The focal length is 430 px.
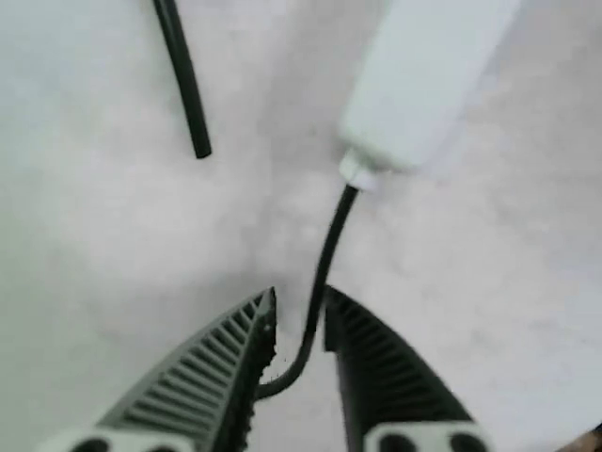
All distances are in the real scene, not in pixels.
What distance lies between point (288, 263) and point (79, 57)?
76mm

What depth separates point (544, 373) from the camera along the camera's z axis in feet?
0.614

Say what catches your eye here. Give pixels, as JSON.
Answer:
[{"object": "black cable", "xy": [324, 255]}]

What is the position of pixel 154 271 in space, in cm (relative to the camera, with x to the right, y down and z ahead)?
(-3.9, 1.5, 12.4)

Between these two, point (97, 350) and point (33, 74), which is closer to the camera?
point (33, 74)

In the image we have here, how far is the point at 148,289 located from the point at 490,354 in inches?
5.33

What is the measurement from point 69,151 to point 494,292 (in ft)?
0.468

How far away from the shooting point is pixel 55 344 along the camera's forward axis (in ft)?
0.440

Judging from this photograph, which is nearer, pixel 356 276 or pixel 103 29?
pixel 103 29

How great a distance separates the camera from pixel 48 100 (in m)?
0.097

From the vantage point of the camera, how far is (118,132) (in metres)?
0.102

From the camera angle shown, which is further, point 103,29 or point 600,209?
point 600,209

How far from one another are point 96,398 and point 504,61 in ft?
0.549

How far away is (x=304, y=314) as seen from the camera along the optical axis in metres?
0.144

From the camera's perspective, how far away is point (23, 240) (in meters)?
0.113

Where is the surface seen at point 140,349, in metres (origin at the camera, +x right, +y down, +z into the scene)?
(-0.049, 0.042, 0.140)

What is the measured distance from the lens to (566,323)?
0.554 feet

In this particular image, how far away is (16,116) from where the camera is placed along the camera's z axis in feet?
0.322
